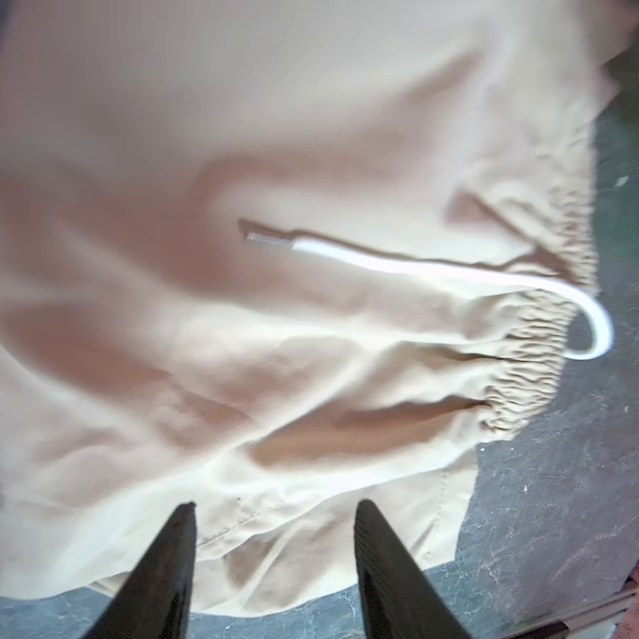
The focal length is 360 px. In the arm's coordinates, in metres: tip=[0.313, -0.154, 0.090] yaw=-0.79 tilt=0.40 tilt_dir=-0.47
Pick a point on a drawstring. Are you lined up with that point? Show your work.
Drawstring: at (404, 265)
Where the gripper would land: (226, 424)
Offset right in the picture: about 0.075 m
Offset up in the picture: about 0.050 m
Picture right, in the arm's axes = (cos(yaw), sin(yaw)) = (cos(-0.79), sin(-0.79)) = (0.704, -0.710)
Picture up, in the arm's axes = (-sin(yaw), cos(yaw)) = (0.710, 0.704)
Move = offset right * picture right + offset up * picture up = 0.075 * (0.704, -0.710) + 0.050 * (0.710, 0.704) = (0.088, -0.018) m
Target = tip + move = (0.313, -0.154) + (0.088, -0.018) = (0.401, -0.172) m
Length of the move = sqrt(0.088^2 + (-0.018)^2) = 0.090 m
Lined up (within 0.02 m)? 0.090 >= 0.02, so no
